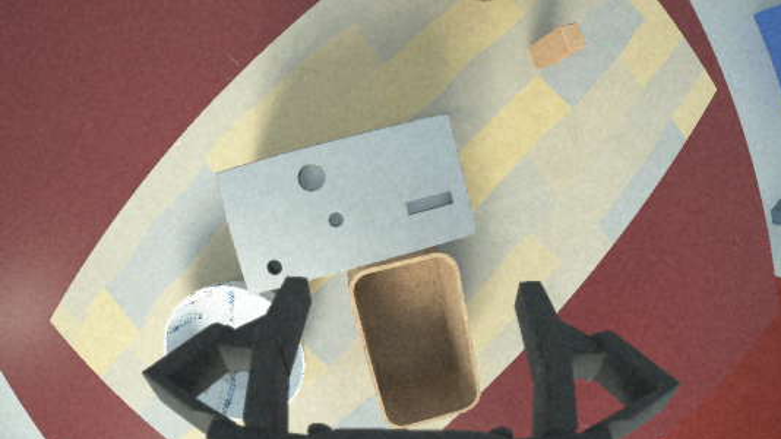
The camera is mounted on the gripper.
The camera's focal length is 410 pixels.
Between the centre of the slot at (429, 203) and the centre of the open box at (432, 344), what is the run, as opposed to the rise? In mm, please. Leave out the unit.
83
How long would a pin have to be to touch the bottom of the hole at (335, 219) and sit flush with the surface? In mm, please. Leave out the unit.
7
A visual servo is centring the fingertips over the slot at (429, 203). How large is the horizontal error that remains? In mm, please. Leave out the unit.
33
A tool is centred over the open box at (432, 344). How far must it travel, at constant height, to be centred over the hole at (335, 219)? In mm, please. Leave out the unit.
87
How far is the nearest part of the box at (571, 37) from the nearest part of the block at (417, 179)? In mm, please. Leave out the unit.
104
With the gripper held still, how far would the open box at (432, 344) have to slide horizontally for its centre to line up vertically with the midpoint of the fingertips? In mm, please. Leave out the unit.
60
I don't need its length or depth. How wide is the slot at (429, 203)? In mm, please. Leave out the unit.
7
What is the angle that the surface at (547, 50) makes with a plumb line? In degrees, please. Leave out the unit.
0
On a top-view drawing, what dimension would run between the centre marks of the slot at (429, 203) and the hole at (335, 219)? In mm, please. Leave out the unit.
46
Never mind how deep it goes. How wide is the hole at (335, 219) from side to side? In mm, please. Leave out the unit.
7
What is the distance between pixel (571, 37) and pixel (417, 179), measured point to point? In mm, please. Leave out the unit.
146
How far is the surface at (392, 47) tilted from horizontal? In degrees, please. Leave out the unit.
0
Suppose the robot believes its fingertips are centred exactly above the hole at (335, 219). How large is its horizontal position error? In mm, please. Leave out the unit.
31
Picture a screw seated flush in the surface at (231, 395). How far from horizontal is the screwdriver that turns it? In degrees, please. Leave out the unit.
11
